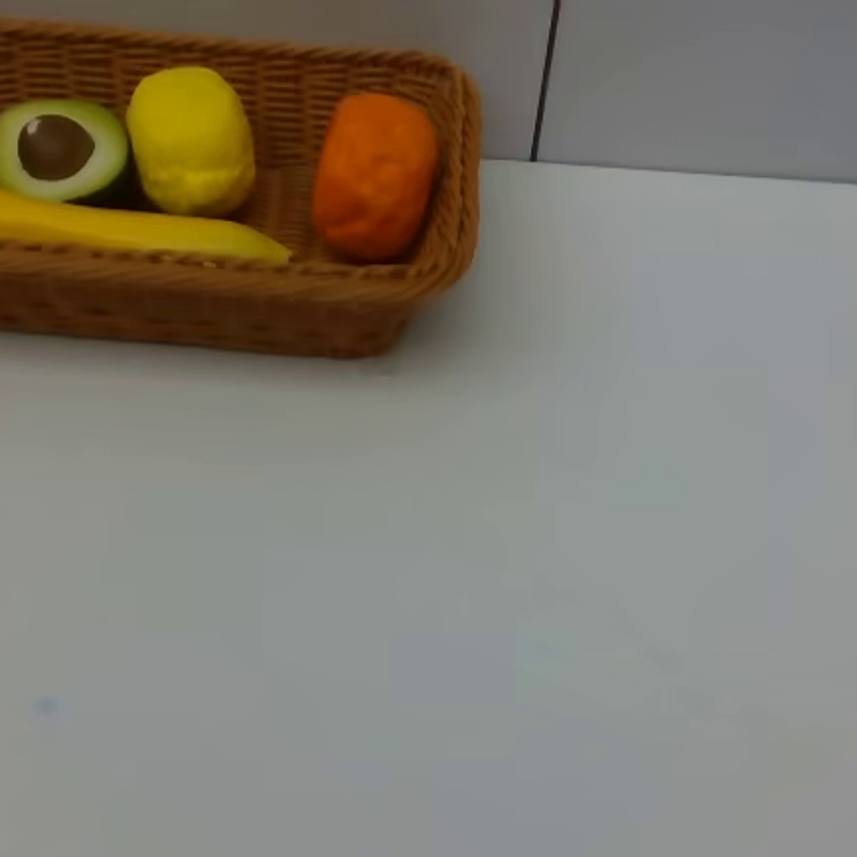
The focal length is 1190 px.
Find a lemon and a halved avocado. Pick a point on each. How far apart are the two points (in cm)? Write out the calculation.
Lemon: pixel (184, 119), depth: about 55.1 cm
Halved avocado: pixel (58, 149), depth: about 55.8 cm
Offset in the image plane: about 6.1 cm
Depth offset = 55.8 - 55.1 = 0.7 cm
Straight-line distance = sqrt(offset in the image plane^2 + depth offset^2) = sqrt(6.1^2 + 0.7^2) = 6.1 cm
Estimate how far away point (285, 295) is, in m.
0.493
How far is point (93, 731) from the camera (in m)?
0.419
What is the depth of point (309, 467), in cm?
51.2
